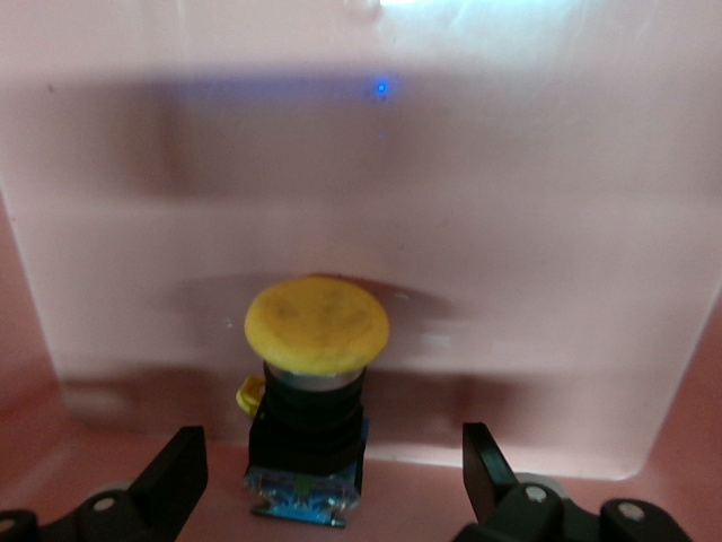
So how much further back is the spot at (245, 420) than the spot at (486, 297), then?
[A] 0.15 m [B] 0.03 m [C] 0.07 m [D] 0.01 m
[B]

Tell me if the spot at (627, 158) is nearer to the camera than 0.08 m.
[A] No [B] Yes
[A]

Please tell me whether the spot at (688, 29) or the button at (328, 475) is farther from the camera.
[A] the button at (328, 475) [B] the spot at (688, 29)
[A]

Find the distance between the button at (328, 475) and the round orange-yellow cap at (317, 325).
[A] 0.22 m [B] 0.05 m [C] 0.10 m [D] 0.02 m
[B]

Check which of the spot at (107, 149) and the spot at (25, 270) is farther from the camera.
[A] the spot at (107, 149) [B] the spot at (25, 270)
[B]

If I'm looking through this camera, how far away is the round orange-yellow cap at (317, 325)?
[A] 0.45 m [B] 0.29 m [C] 0.19 m [D] 0.12 m
[D]

0.26 m: is the spot at (659, 281) farther than that from the camera?
[A] No [B] Yes
[A]

